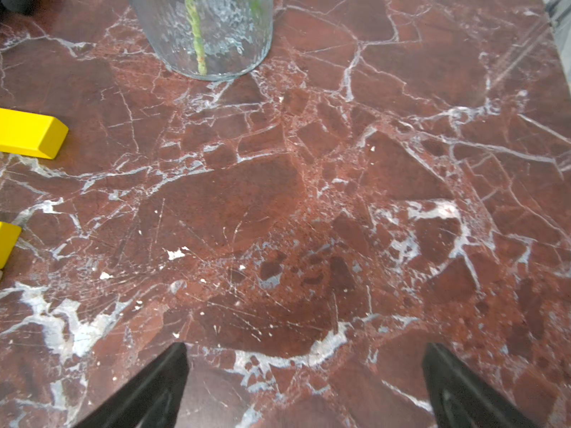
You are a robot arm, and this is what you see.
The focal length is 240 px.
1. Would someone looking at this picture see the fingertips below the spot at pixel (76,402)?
No.
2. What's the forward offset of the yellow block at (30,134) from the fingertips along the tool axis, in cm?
The yellow block at (30,134) is 13.1 centimetres ahead.
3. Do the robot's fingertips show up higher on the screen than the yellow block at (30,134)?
No.
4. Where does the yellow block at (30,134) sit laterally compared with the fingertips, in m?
Should be 0.218 metres left.
